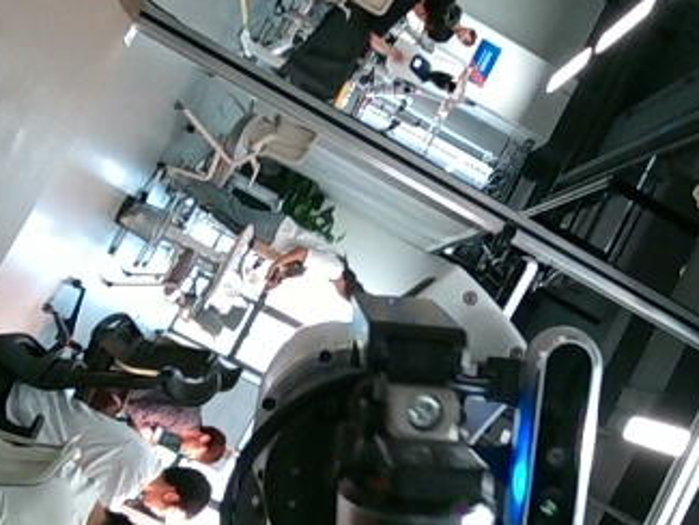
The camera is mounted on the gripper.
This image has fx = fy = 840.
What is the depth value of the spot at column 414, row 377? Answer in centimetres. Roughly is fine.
Roughly 29 centimetres

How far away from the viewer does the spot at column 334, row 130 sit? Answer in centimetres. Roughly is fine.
Roughly 130 centimetres

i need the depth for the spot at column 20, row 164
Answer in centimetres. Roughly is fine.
Roughly 113 centimetres

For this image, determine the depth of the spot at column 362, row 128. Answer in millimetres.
Roughly 1320 millimetres

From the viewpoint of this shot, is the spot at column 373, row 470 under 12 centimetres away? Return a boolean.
False

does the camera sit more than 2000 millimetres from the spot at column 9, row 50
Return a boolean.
False

